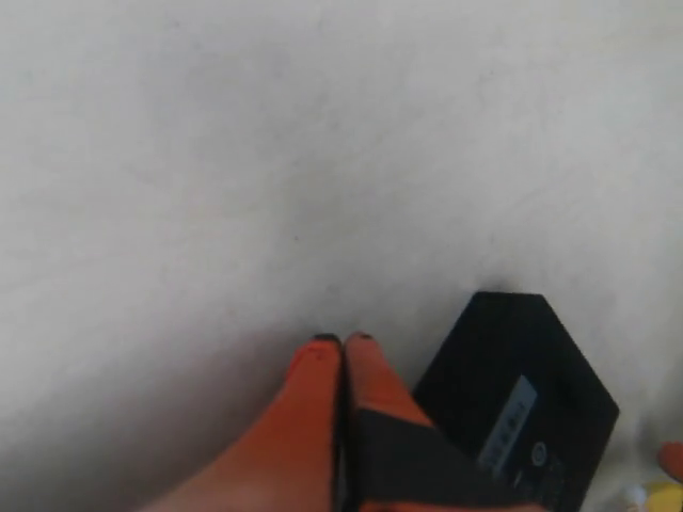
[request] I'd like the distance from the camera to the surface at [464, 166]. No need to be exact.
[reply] 17cm
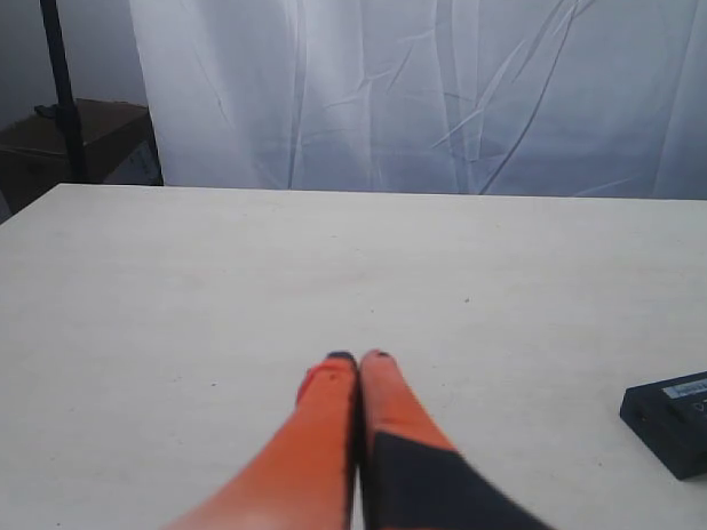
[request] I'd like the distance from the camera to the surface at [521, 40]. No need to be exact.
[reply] 71cm
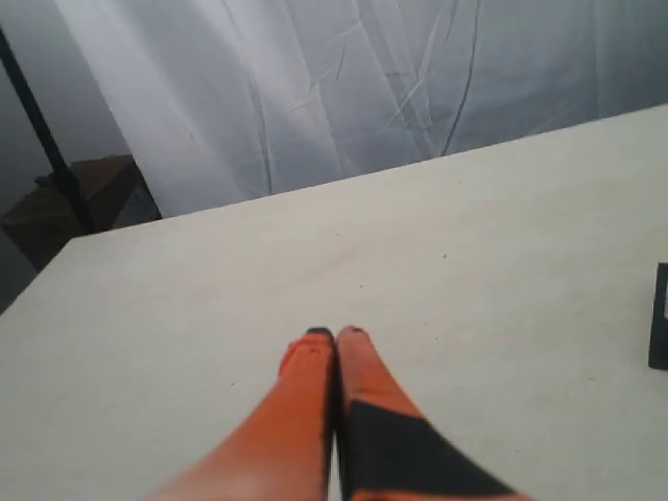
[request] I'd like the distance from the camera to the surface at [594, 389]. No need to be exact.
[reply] 32cm
